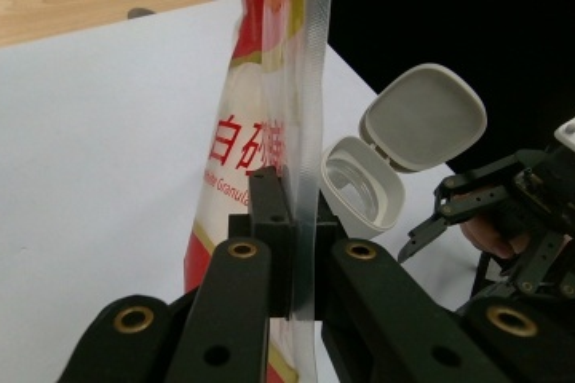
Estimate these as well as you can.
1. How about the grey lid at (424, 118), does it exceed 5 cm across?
Yes
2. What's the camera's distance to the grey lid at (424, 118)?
The grey lid at (424, 118) sits about 26.7 cm away.
